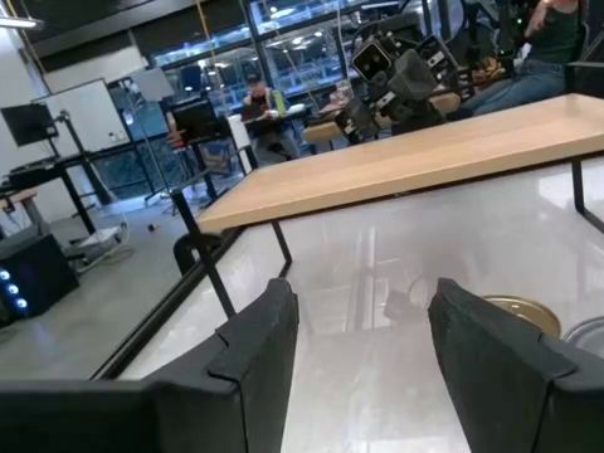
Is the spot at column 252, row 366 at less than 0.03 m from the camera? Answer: nope
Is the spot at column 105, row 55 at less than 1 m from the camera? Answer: nope
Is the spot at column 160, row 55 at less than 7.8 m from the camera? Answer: yep
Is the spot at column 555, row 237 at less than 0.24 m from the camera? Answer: nope
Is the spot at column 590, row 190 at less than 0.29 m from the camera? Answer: nope
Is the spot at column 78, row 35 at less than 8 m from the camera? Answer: yep
